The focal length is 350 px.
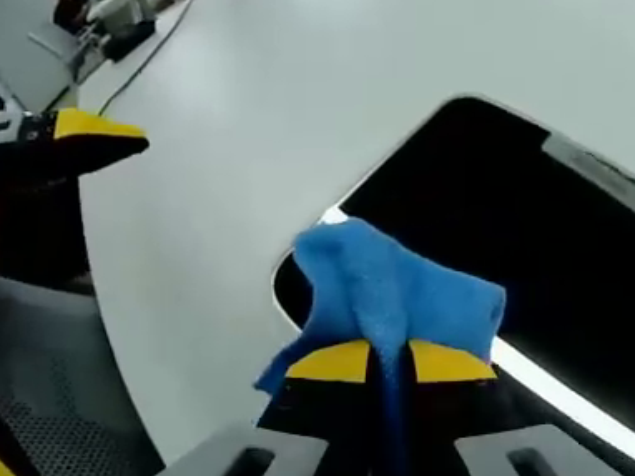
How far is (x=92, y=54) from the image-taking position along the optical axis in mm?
1973

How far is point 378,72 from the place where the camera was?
22.4 centimetres

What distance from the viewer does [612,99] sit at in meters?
0.147

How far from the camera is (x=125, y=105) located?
0.357 meters

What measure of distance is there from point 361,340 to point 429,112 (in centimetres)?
14.2

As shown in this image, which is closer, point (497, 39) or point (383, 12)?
point (497, 39)

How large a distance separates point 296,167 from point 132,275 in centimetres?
13.3

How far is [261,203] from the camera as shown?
0.201 metres

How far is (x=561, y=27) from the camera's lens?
0.189 m

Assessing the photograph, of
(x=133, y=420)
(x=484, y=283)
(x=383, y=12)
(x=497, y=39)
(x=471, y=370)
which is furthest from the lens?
(x=383, y=12)

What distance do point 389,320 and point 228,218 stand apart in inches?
4.85

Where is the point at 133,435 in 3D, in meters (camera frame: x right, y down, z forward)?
(-0.108, 0.115, 0.158)

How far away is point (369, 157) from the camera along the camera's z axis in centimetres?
19.0

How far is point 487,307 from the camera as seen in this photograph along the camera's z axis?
4.46 inches

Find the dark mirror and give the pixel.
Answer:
[585, 278]

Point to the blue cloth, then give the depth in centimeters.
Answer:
(386,297), 12.1 centimeters

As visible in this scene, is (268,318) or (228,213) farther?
(228,213)

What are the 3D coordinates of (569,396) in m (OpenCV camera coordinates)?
(0.090, 0.065, 0.098)

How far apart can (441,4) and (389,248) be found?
0.254 m
